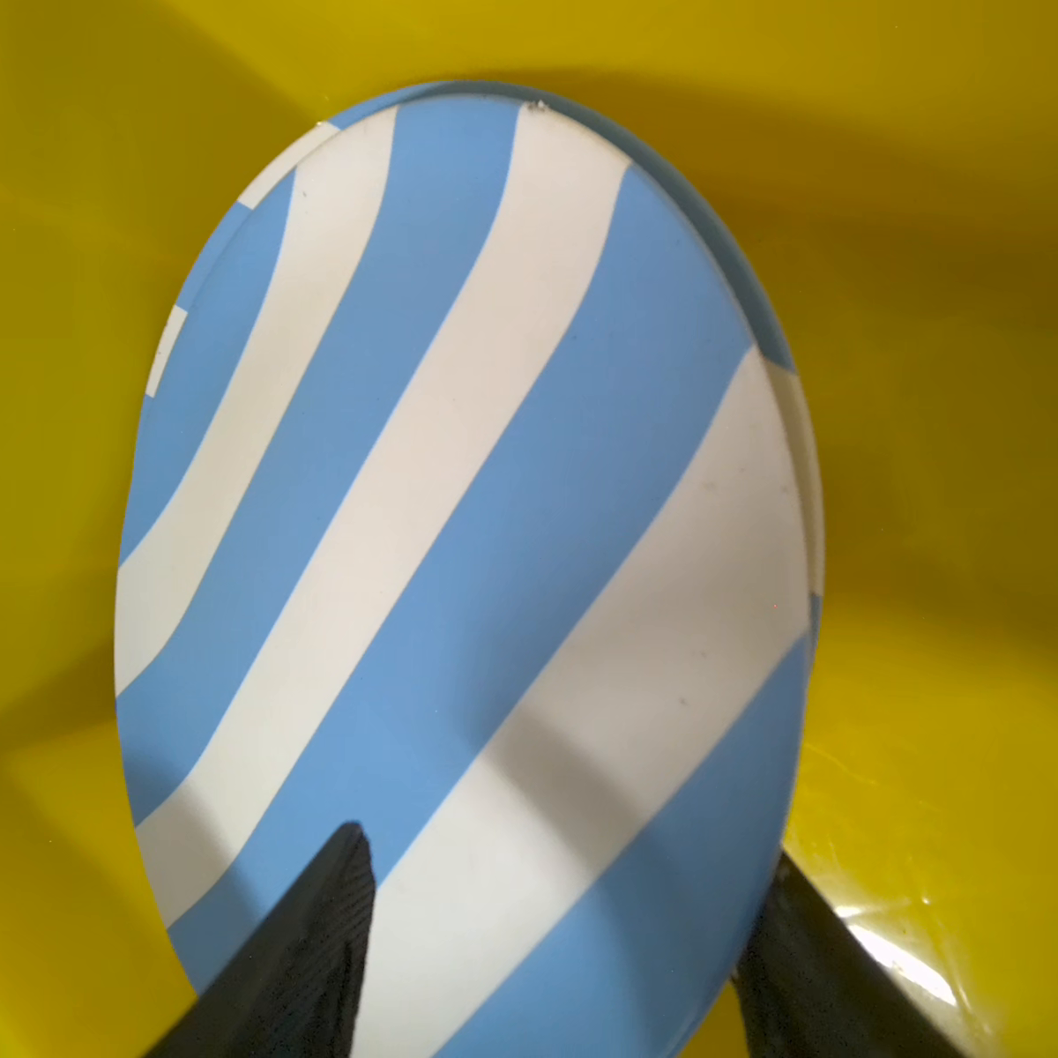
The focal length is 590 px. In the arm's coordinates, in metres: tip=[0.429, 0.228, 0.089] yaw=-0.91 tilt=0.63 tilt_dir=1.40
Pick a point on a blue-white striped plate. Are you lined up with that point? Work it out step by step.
Blue-white striped plate: at (471, 575)
Where the gripper would land if lowered vertically: (564, 825)
Offset right in the image ≈ -0.023 m
Offset up in the image ≈ 0.039 m
Image right, in the arm's axes = (cos(yaw), sin(yaw)) = (cos(-0.91), sin(-0.91)) = (0.614, -0.790)
Image up, in the arm's axes = (-sin(yaw), cos(yaw)) = (0.790, 0.614)
Move = offset right × image right + offset up × image up = -0.023 × (0.614, -0.790) + 0.039 × (0.790, 0.614) = (0.017, 0.042) m
Goal = tip + move = (0.429, 0.228) + (0.017, 0.042) = (0.446, 0.270) m
Distance to move = √(0.017² + 0.042²) = 0.045 m
Lined up (within 0.02 m)? 0.045 ≥ 0.02, so no
